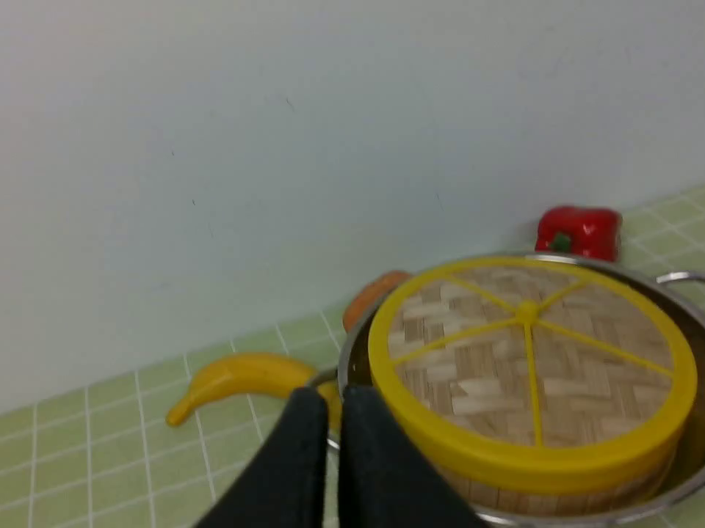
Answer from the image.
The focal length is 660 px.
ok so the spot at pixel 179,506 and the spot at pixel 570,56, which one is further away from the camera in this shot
The spot at pixel 570,56.

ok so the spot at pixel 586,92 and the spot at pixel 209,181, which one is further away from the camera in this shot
The spot at pixel 586,92.

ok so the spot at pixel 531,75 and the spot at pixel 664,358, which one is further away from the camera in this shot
The spot at pixel 531,75.

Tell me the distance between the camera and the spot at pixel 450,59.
0.586 meters.

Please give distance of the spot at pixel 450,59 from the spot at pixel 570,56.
0.127 meters.

